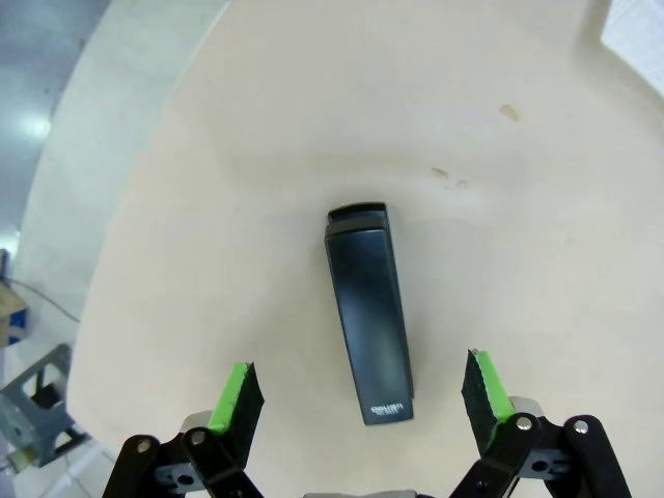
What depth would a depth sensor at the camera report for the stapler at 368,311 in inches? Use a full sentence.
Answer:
The depth of the stapler at 368,311 is 6.4 inches.
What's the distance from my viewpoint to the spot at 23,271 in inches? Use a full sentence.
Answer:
The distance between the lens and the spot at 23,271 is 48.0 inches.
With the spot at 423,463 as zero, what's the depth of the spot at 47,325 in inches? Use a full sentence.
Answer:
How much farther the spot at 47,325 is than the spot at 423,463 from the camera: 40.2 inches.
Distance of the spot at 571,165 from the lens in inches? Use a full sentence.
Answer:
Measured from the camera, the spot at 571,165 is 7.5 inches away.
